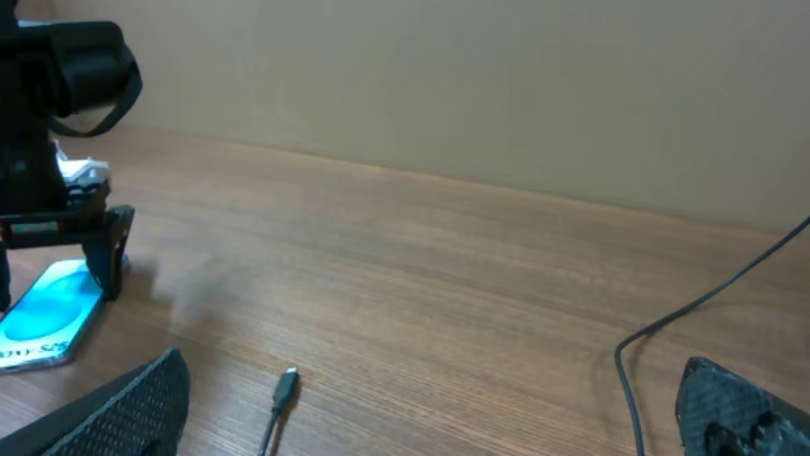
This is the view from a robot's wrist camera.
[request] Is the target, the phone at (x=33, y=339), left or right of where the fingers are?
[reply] left
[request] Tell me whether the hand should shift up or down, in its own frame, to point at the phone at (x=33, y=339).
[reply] down
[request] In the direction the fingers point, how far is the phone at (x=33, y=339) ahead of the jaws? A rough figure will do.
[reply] approx. 22cm
